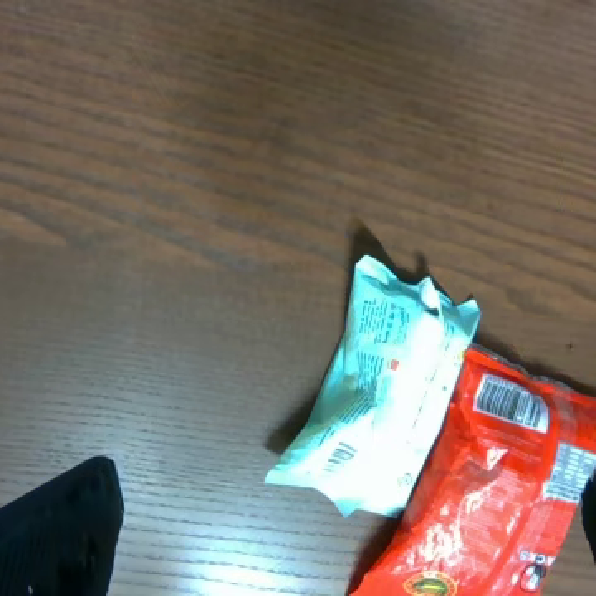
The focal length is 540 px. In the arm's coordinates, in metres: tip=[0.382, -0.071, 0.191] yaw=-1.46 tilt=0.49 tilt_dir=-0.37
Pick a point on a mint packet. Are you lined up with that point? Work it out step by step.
Mint packet: at (393, 389)
Spot straight below the gripper: (255, 351)
Error right in the image ~ 0.066 m
Error up in the image ~ -0.017 m
Image right, in the arm's axes = (cos(yaw), sin(yaw)) = (cos(-1.46), sin(-1.46)) = (0.111, -0.994)
Image up, in the arm's axes = (-sin(yaw), cos(yaw)) = (0.994, 0.111)
Move = error right * image right + error up * image up = 0.066 * (0.111, -0.994) + (-0.017) * (0.994, 0.111) = (-0.010, -0.067) m
Goal = tip + move = (0.382, -0.071) + (-0.010, -0.067) = (0.372, -0.138) m
Length of the move = sqrt((-0.010)**2 + (-0.067)**2) = 0.068 m
Lined up (within 0.02 m)? 0.068 >= 0.02, so no
